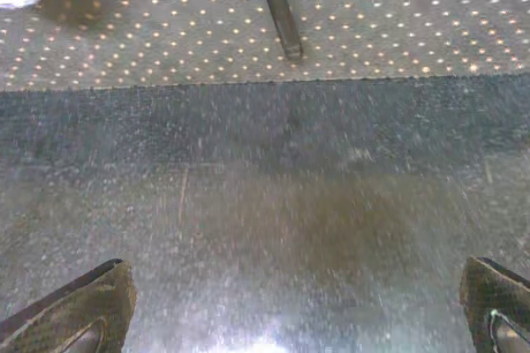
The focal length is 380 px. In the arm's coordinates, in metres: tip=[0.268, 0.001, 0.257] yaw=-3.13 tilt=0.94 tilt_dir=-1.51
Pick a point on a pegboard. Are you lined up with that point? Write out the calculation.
Pegboard: at (475, 6)
Where the gripper would land if lowered vertically: (313, 308)
Offset right in the image ≈ 0.141 m
Offset up in the image ≈ 0.243 m
Image right, in the arm's axes = (cos(yaw), sin(yaw)) = (cos(-3.13), sin(-3.13)) = (-1.000, -0.012)
Image up, in the arm's axes = (-sin(yaw), cos(yaw)) = (0.012, -1.000)
Move = offset right · image right + offset up · image up = 0.141 · (-1.000, -0.012) + 0.243 · (0.012, -1.000) = (-0.138, -0.245) m
Goal = tip + move = (0.268, 0.001) + (-0.138, -0.245) = (0.130, -0.244) m
Length of the move = √((-0.138)² + (-0.245)²) = 0.281 m
Lined up (within 0.02 m)? 0.281 ≥ 0.02, so no
